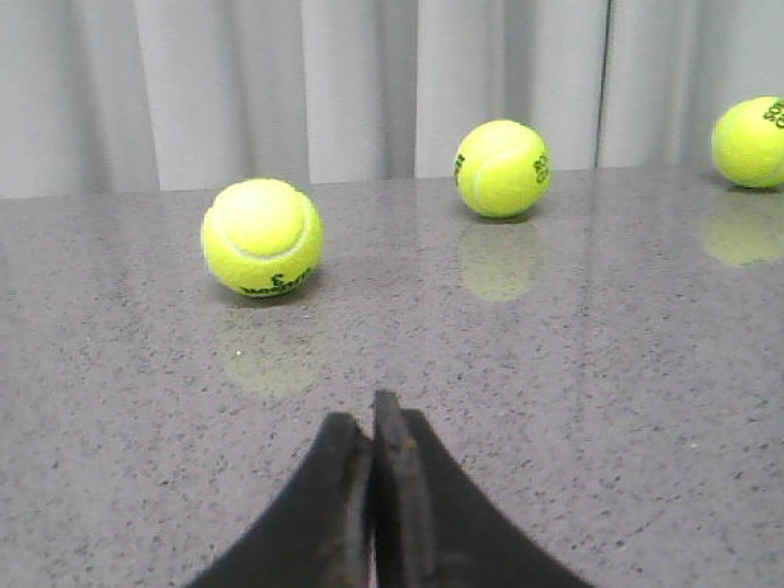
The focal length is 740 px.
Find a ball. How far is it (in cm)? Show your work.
Location: (763, 139)
Endpoints: (763, 97), (763, 186)
Apparent size = 186 - 97 = 89 px
Actual size ≈ 6.4 cm
Distance from the camera = focal length × actual size / apparent size = 740 × 6.4 / 89 = 53.2 cm
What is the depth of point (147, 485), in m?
0.276
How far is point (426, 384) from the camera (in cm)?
32.8
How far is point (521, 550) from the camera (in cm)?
7.8
